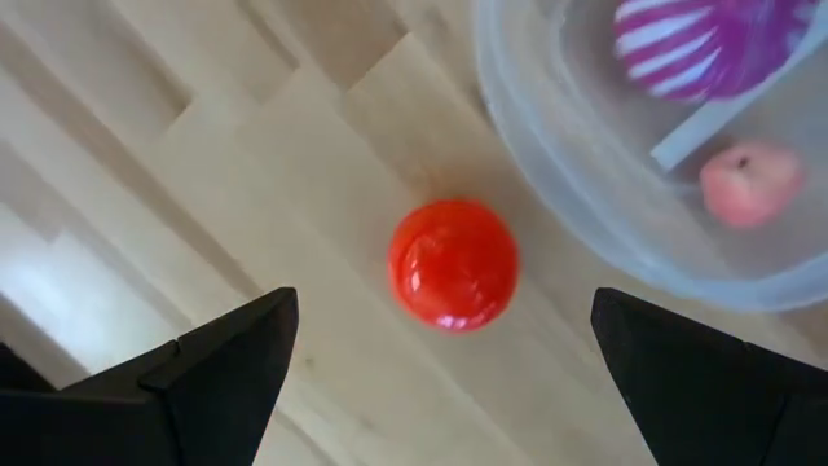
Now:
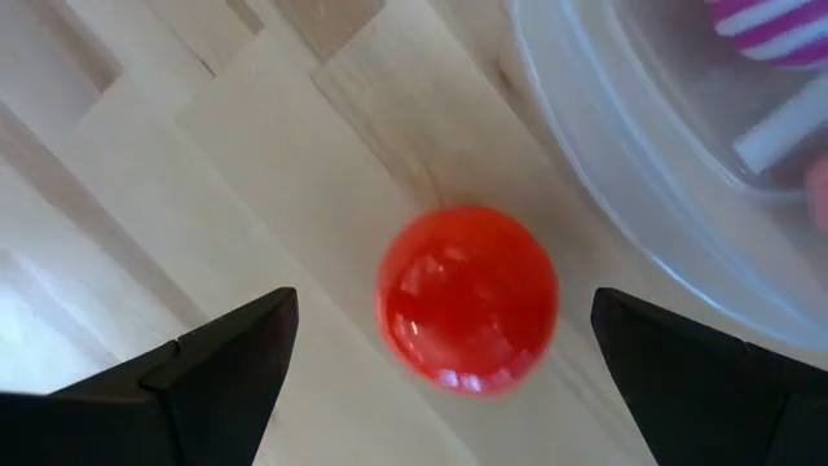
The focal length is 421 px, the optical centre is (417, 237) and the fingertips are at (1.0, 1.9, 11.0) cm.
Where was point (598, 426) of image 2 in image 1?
[552, 357]
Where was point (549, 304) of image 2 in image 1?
[512, 270]
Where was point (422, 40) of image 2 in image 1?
[419, 77]
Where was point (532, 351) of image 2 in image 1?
[500, 302]
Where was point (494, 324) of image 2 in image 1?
[473, 285]
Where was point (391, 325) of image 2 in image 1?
[400, 282]
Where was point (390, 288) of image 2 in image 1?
[399, 261]
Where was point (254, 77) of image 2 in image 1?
[292, 103]
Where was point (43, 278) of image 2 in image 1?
[131, 257]
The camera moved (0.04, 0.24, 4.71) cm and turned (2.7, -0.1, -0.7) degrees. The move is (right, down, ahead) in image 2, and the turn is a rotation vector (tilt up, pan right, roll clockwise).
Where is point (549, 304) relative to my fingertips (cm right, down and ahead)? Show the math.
Same point in image 1: (512, 270)
Lens distortion: small
Without the rotation = (512, 270) rotated by (-2.7, 0.1, 0.7) degrees = (513, 291)
Parallax in x = 513 - 549 = -36 px
Pixels from centre = 513 - 417 = 96 px
Depth = (focal length * move right - pixels from centre * move ahead) / parallax = (421 * 0.04 - 96 * 4.71) / (-36) = (16.84 - 452.16) / (-36) = -435.32 / (-36) = 12.1 cm
Right of the camera = (x - centre x) * depth / focal length = (549 - 417) * 12.1 / 421 = 3.8 cm
Down from the camera = (y - centre y) * depth / focal length = (304 - 237) * 12.1 / 421 = 1.9 cm
Offset = (right, down, depth) - fingertips = (3.8, 1.9, 12.1) - (1.0, 1.9, 11.0) = (2.8, 0.0, 1.1) cm
Between the fingers? maybe
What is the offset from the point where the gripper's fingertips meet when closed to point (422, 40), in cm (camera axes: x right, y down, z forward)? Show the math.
Same point in image 1: (419, 77)
Lens distortion: small
Without the rotation = (419, 77) rotated by (-2.7, 0.1, 0.7) degrees = (421, 99)
Parallax in y = 99 - 40 = 59 px
Pixels from centre = 99 - 237 = -138 px
Depth = (focal length * move down - pixels from centre * move ahead) / parallax = (421 * 0.24 - (-138) * 4.71) / 59 = (101.04 - (-649.98)) / 59 = 751.02 / 59 = 12.7 cm
Right of the camera = (x - centre x) * depth / focal length = (422 - 417) * 12.7 / 421 = 0.2 cm
Down from the camera = (y - centre y) * depth / focal length = (40 - 237) * 12.7 / 421 = -5.9 cm
Offset = (right, down, depth) - fingertips = (0.2, -5.9, 12.7) - (1.0, 1.9, 11.0) = (-0.8, -7.8, 1.7) cm
Between the fingers? no
